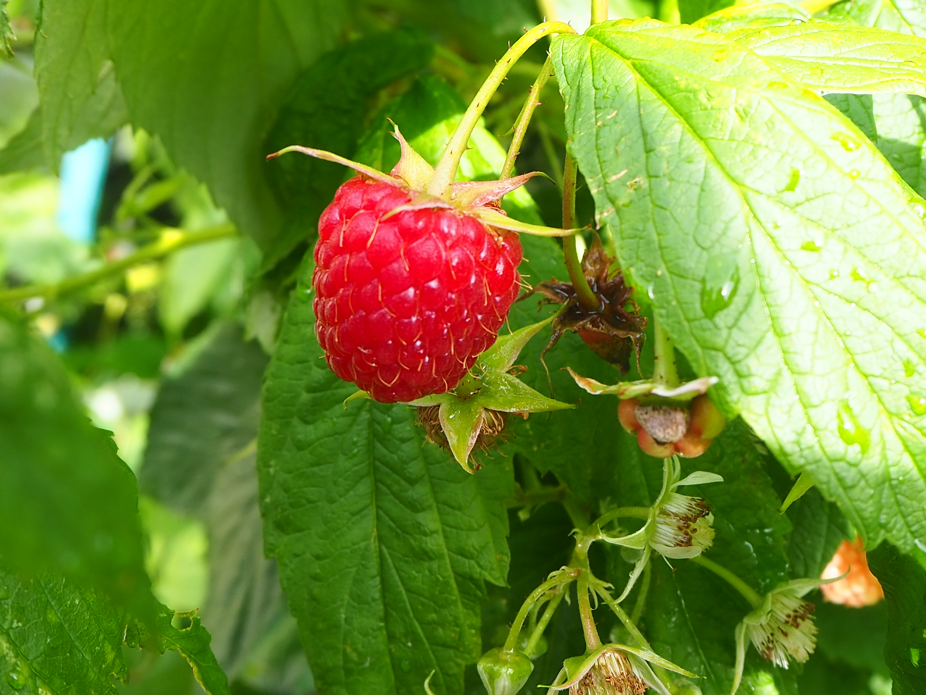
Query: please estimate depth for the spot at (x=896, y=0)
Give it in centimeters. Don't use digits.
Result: fifteen centimetres
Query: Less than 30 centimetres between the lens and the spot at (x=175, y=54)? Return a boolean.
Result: true
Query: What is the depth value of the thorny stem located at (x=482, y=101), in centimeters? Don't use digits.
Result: twelve centimetres
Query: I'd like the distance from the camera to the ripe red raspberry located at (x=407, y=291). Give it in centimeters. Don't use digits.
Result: twelve centimetres
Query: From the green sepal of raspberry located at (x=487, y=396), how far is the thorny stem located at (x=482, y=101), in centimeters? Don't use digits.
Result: three centimetres
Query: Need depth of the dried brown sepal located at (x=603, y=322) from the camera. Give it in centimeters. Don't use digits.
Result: thirteen centimetres
